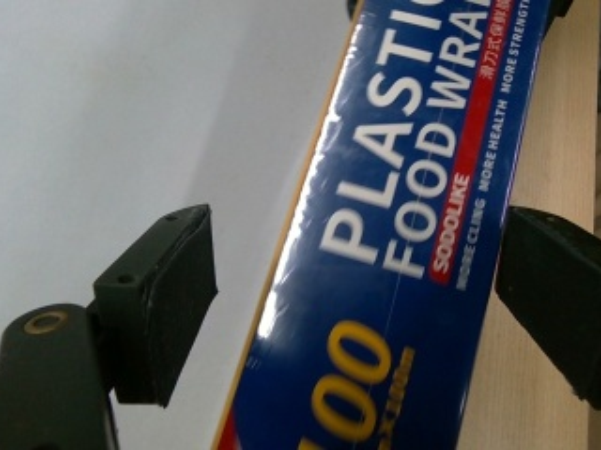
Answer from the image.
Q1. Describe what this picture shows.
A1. A blue box of plastic food wrap with white and yellow lettering lies between two black gripper jaws, with a pale surface on the left and light wood on the right.

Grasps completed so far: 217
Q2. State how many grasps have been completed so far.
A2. 217 grasps have been completed so far.

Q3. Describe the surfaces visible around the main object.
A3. A plain pale surface and light wood

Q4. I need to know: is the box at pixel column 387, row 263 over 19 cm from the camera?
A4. No

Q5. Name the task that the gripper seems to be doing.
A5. Grasping a box of plastic food wrap

